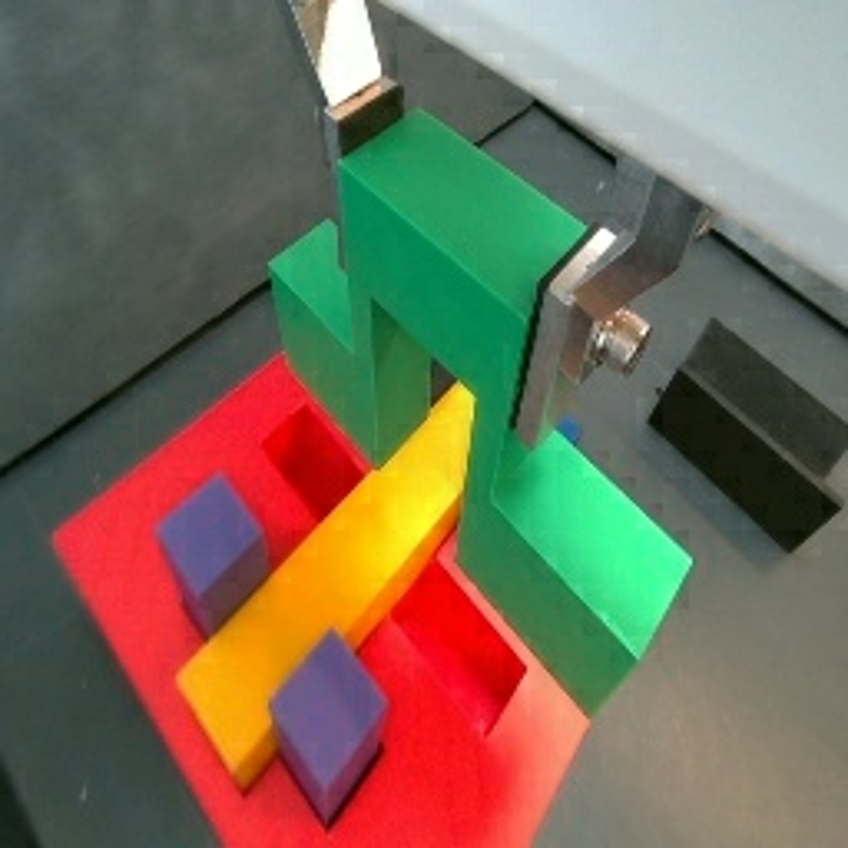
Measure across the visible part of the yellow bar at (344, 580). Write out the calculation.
Real size ≈ 4.8 cm
Endpoints: (301, 546), (387, 615)
Size in pixels = sqrt((387 - 301)^2 + (615 - 546)^2) = 110 px
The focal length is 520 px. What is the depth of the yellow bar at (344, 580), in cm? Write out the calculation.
Distance = focal length * real size / size in pixels = 520 * 4.8 / 110 = 22.7 cm
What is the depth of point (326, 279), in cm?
20.3
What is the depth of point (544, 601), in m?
0.158
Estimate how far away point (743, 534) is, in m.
0.368
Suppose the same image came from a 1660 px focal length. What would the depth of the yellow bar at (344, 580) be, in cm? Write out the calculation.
Distance = focal length * real size / size in pixels = 1660 * 4.8 / 110 = 72.4 cm
